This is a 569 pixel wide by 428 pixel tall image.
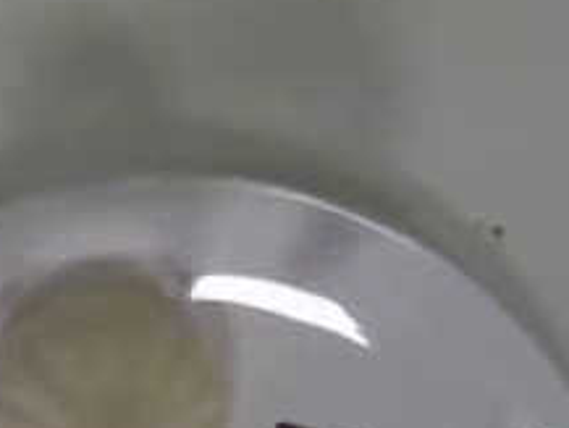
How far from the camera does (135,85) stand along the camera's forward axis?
0.936 feet

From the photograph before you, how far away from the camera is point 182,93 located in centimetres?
29.1

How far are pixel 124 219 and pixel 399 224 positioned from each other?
0.320 feet

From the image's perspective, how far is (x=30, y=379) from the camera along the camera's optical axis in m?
0.259

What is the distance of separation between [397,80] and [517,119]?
0.151ft

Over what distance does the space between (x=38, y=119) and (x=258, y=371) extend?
11.0cm

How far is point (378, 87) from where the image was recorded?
0.314m

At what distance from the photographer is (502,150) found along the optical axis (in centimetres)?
32.7

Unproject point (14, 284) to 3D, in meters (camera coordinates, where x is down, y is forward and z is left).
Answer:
(0.022, 0.261, 0.085)

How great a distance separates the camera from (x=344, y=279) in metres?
0.292

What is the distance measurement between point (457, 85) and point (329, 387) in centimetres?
11.5

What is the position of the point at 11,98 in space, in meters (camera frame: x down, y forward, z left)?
(-0.038, 0.271, 0.089)

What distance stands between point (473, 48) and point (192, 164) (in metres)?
0.109

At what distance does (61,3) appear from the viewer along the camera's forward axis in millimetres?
279

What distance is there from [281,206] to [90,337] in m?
0.074

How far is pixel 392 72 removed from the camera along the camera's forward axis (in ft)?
1.036

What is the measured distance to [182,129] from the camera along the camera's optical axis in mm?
290

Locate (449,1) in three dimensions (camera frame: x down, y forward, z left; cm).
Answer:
(-7.4, 32.5, -5.5)
